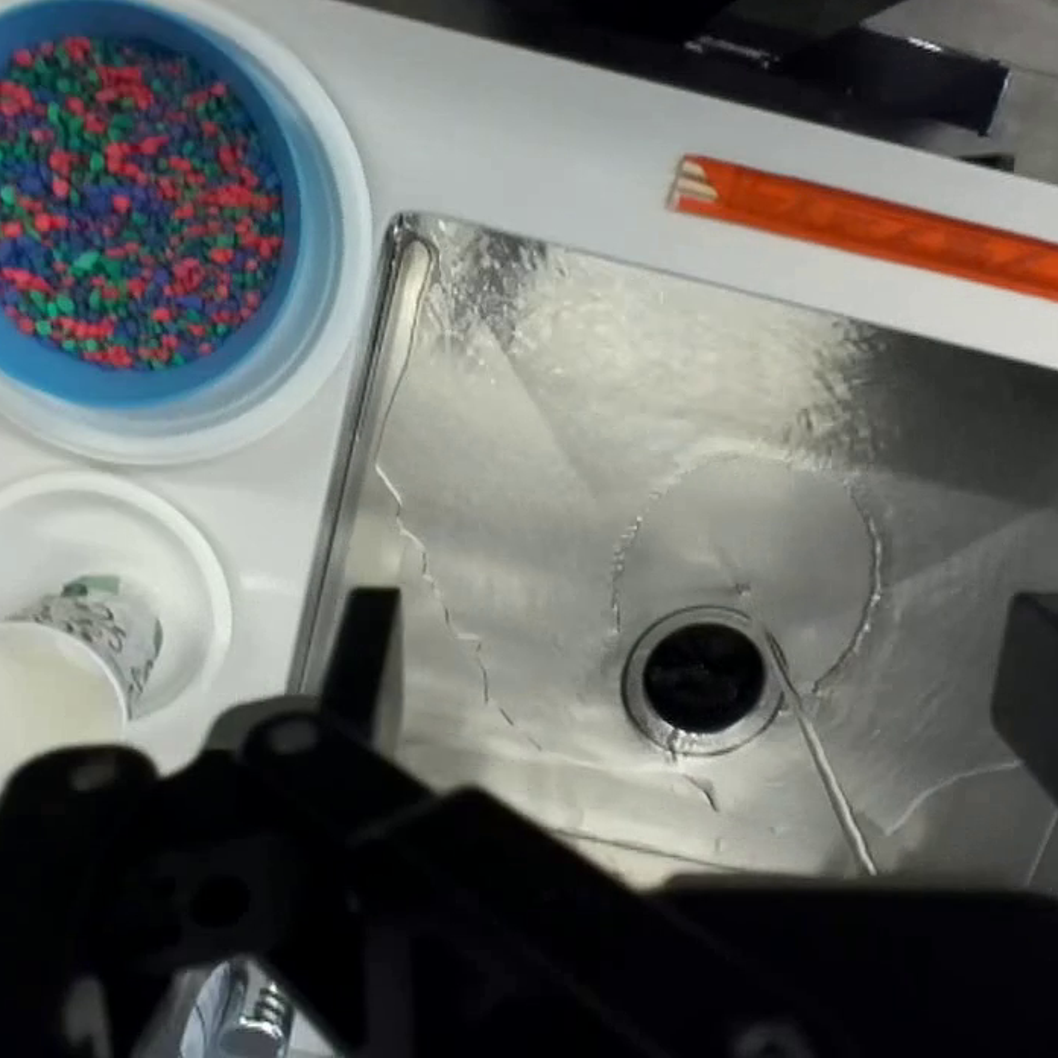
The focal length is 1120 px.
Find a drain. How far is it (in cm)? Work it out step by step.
Location: (698, 683)
Opposite edges: (623, 698), (773, 666)
Size in the image = √((773 - 623)² + (698 - 666)²) = 153 px
True size ≈ 11.0 cm
Distance = focal length × true size / size in the image = 1120 × 11.0 / 153 = 80.5 cm
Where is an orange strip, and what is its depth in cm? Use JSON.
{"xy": [874, 227], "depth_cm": 55.7}
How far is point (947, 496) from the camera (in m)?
0.761
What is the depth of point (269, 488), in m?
0.584
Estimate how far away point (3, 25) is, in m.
0.497
